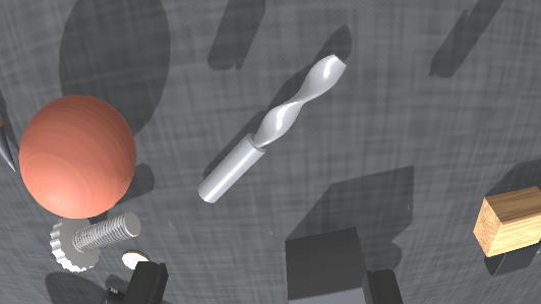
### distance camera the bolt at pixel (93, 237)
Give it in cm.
18.3cm.

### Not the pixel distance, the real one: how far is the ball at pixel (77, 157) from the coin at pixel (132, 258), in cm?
13.7cm.

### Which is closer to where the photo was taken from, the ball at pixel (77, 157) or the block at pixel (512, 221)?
The ball.

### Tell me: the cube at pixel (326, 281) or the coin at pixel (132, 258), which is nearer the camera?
The cube.

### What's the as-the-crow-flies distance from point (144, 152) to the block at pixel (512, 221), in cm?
23.3cm.

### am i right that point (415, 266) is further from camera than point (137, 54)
Yes.

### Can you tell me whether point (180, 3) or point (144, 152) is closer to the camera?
Point (180, 3).

